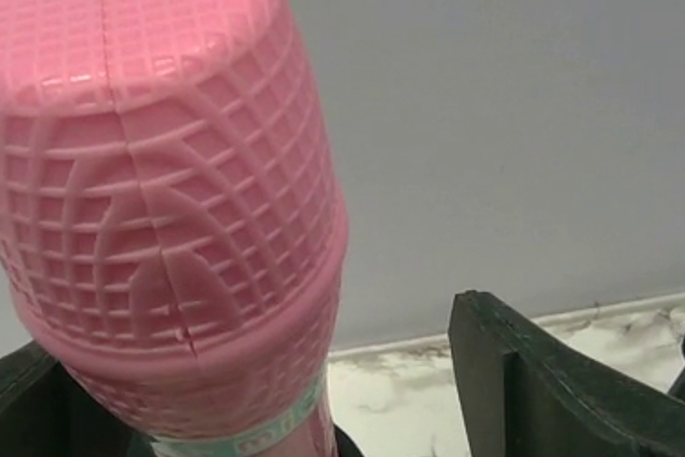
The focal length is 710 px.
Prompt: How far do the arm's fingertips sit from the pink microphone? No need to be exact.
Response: 3 inches

